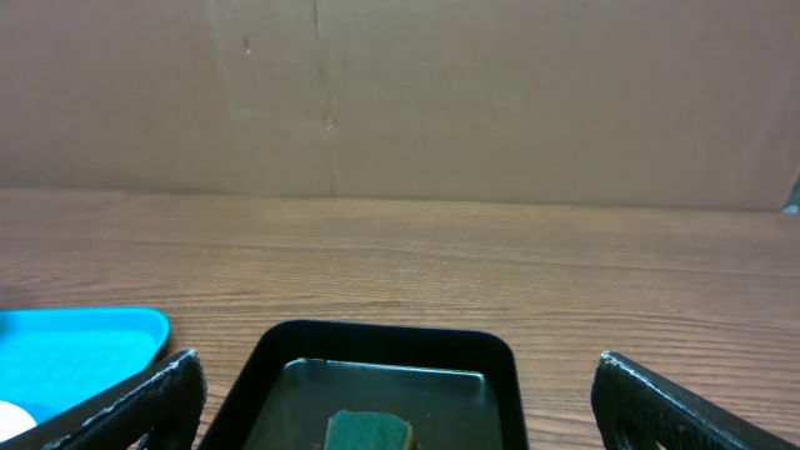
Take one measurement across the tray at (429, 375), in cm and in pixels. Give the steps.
True size ≈ 18.7 cm
Edge pixels: (234, 385), (518, 385)
Apparent size = 518 - 234 = 284 px
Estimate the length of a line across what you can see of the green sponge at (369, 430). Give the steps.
True size ≈ 5.1 cm
Edge pixels: (328, 430), (411, 430)
Apparent size = 411 - 328 = 83 px
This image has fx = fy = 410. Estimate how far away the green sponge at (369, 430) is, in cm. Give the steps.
Distance = focal length × true size / apparent size = 410 × 5.1 / 83 = 25.2 cm
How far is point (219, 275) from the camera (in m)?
0.46
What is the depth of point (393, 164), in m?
0.62
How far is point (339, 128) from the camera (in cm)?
60.1
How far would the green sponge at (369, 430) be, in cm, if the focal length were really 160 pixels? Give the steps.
Distance = focal length × true size / apparent size = 160 × 5.1 / 83 = 9.8 cm
